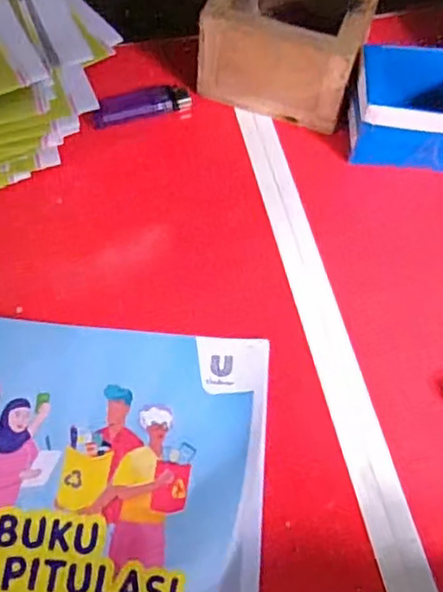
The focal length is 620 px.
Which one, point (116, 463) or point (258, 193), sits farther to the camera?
point (258, 193)

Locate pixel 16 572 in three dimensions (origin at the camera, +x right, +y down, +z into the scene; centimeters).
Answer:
(-11.1, 14.9, 33.9)

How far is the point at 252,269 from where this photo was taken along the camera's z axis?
442mm

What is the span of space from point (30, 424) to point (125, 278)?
0.380 feet

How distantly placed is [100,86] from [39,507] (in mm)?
318

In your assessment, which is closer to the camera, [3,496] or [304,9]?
[3,496]

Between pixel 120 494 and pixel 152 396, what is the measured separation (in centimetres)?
6.1

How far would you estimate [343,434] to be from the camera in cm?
38.5

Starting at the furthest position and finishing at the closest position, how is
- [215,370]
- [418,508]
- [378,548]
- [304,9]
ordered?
[304,9] → [418,508] → [215,370] → [378,548]

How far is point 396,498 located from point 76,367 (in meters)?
0.210

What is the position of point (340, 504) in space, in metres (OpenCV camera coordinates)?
(0.070, 0.122, 0.368)

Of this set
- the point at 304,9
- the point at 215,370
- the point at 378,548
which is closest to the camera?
the point at 378,548

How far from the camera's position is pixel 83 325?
413 mm

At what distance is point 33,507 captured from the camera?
355mm

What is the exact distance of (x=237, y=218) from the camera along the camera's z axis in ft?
1.515

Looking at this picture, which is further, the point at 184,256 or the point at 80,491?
the point at 184,256

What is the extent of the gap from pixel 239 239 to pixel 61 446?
188 mm

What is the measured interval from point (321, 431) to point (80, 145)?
0.911 feet

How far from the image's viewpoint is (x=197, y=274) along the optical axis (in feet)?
1.433

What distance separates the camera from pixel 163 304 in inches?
16.71

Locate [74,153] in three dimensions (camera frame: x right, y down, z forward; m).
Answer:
(-0.113, -0.109, 0.472)

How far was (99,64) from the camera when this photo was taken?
1.632 ft

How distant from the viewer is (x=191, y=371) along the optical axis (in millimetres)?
399
